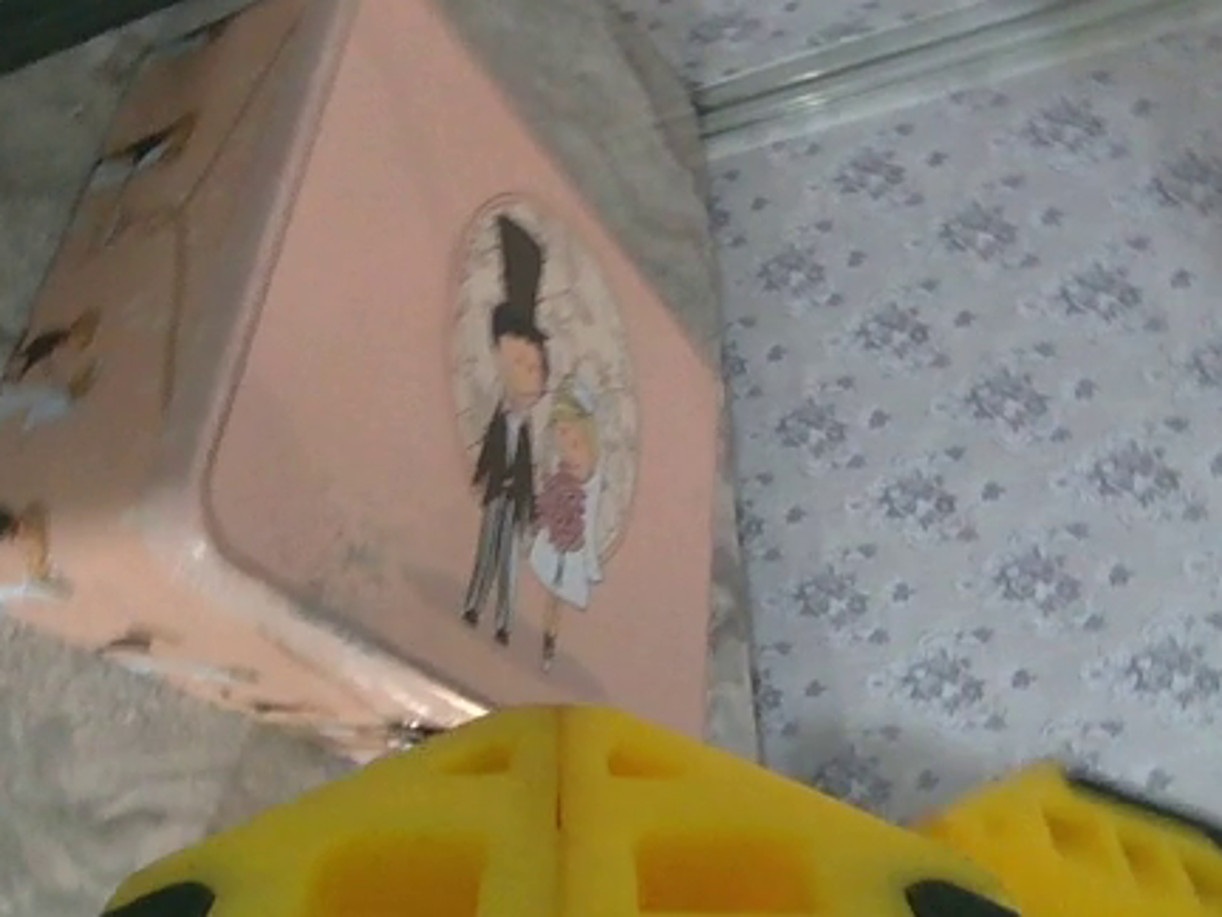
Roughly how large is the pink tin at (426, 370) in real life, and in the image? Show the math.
Actual span ≈ 18.9 cm
Endpoints: (283, 721), (527, 126)
Apparent span = √((527 - 283)² + (721 - 126)²) = 643 px
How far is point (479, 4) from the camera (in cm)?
52.5
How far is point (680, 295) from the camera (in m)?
0.688
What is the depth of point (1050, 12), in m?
0.731
